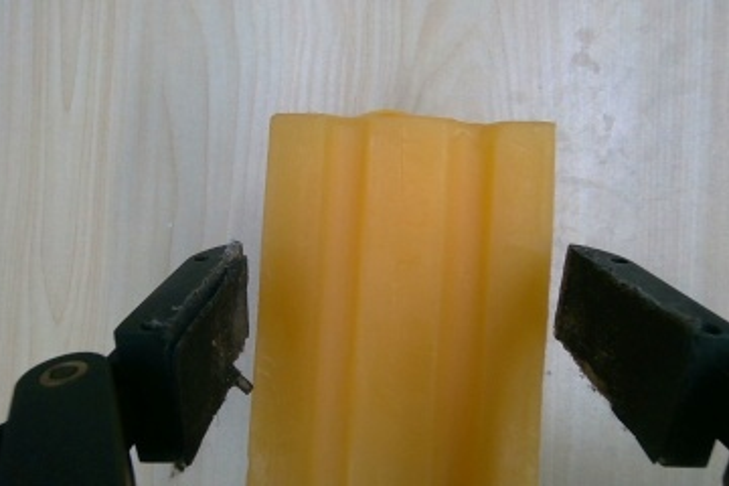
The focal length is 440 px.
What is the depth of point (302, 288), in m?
0.11
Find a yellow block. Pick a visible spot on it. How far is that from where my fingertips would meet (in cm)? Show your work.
Where the fingertips would meet: at (402, 272), depth ≈ 11.4 cm
Yellow block: at (401, 304), depth ≈ 10.6 cm
Forward = object depth - fingertip depth = 10.6 - 11.4 = -0.8 cm
Right of the fingertips ≈ -0.1 cm
Down from the fingertips ≈ 0.7 cm
Straight-line distance = √(forward² + right² + down²) = √((-0.8)² + (-0.1)² + 0.7²) = 1.1 cm
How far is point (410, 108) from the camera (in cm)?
19.4
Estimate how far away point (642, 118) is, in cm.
18.5
